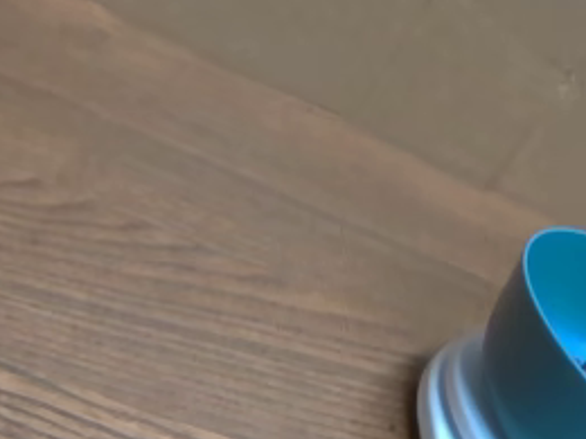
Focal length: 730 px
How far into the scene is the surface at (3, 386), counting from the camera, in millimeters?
I'd estimate 282 millimeters.
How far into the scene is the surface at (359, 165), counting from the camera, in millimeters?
I'd estimate 581 millimeters.
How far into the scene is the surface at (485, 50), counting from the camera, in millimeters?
I'd estimate 615 millimeters.
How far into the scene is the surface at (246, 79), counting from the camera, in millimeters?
I'd estimate 604 millimeters.
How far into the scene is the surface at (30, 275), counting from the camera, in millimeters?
I'd estimate 329 millimeters.
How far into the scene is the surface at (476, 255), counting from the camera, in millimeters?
I'd estimate 560 millimeters.
